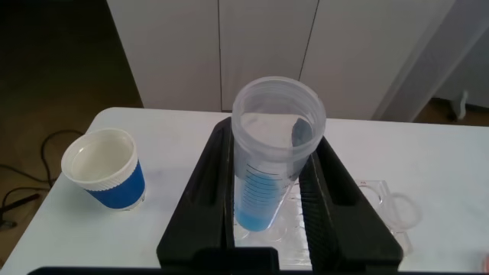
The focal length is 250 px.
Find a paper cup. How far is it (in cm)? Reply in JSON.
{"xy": [101, 166], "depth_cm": 27.7}
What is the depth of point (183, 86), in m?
1.198
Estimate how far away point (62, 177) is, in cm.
35.5
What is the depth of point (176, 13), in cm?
95.1
